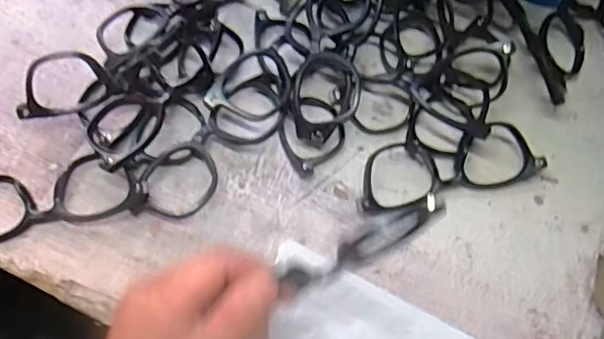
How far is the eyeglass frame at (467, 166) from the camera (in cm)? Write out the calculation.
Endpoints: (360, 200), (546, 160)
Real size ≈ 13.6 cm
Size in pixels = √((546 - 360)² + (200 - 160)²) = 190 px
Focal length ≈ 560 px
Depth = focal length × real size / size in pixels = 560 × 13.6 / 190 = 40.1 cm
